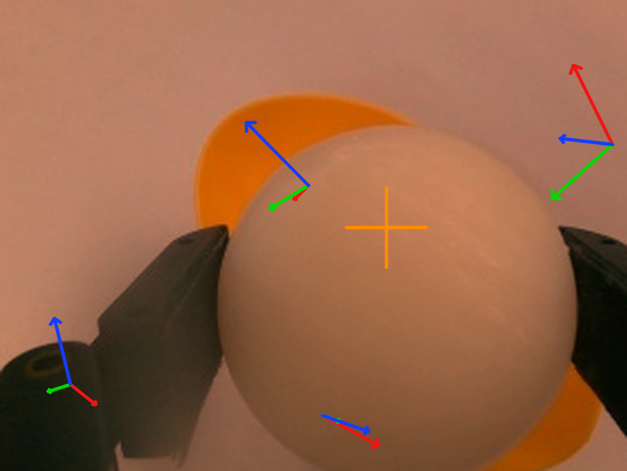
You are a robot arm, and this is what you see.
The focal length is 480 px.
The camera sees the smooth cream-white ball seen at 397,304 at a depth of 0.07 m.
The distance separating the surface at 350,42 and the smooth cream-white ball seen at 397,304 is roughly 0.17 m.
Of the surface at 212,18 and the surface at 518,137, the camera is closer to the surface at 518,137.
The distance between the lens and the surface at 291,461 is 0.17 m.
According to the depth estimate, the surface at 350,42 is 0.21 m from the camera.
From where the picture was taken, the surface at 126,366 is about 0.07 m away.
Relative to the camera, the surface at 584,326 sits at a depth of 0.08 m.
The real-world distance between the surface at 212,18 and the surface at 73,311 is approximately 0.14 m.
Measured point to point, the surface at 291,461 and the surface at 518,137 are 0.15 m apart.
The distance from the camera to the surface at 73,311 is 0.20 m.
